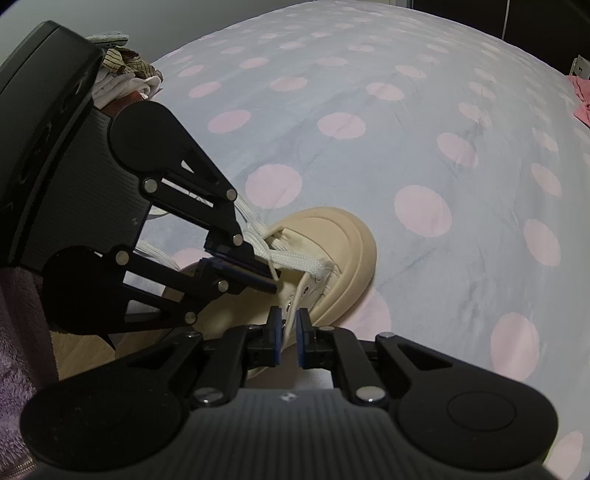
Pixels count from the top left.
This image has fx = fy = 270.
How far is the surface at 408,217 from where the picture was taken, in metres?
0.289 m
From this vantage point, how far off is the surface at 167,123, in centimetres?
12.9 cm
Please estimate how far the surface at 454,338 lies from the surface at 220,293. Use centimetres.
21.1 cm
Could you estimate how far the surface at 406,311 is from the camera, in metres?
0.239 m
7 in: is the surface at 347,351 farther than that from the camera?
no
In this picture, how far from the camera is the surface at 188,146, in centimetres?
13.9 cm
